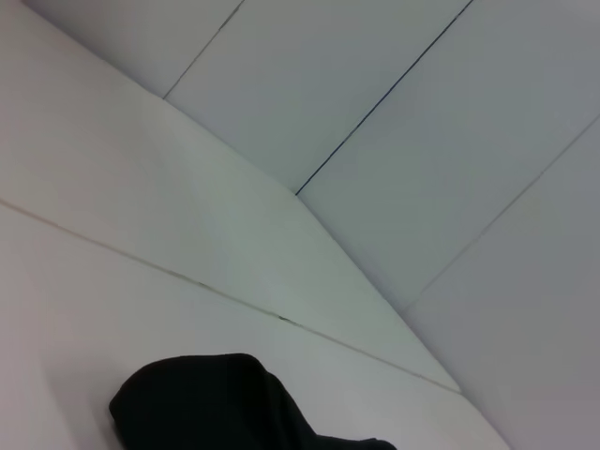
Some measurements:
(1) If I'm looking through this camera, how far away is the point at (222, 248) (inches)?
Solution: 22.9 inches.
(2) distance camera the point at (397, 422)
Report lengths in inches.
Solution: 21.9 inches.
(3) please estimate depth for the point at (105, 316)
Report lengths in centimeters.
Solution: 32.8 centimeters.
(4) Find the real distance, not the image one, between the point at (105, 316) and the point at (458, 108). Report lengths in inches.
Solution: 38.1 inches.
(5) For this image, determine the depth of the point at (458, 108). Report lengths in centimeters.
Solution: 114.3 centimeters.
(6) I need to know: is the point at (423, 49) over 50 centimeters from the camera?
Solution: Yep.
